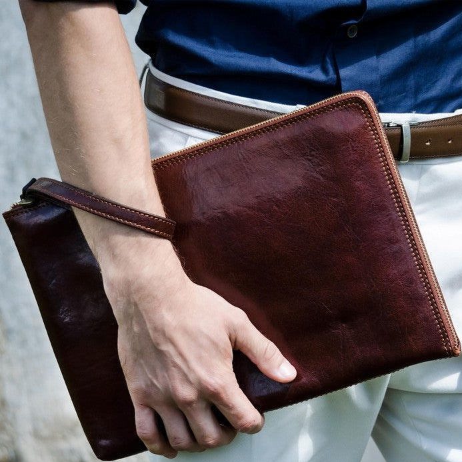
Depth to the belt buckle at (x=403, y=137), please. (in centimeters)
From the viewpoint of this photo, the belt buckle at (x=403, y=137) is 107.1 centimetres away.
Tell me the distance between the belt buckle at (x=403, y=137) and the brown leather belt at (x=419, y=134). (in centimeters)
The distance of the belt buckle at (x=403, y=137) from the brown leather belt at (x=419, y=134) is about 1.7 centimetres.
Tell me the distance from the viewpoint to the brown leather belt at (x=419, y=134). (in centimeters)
From the lens, the brown leather belt at (x=419, y=134) is about 107.5 centimetres away.
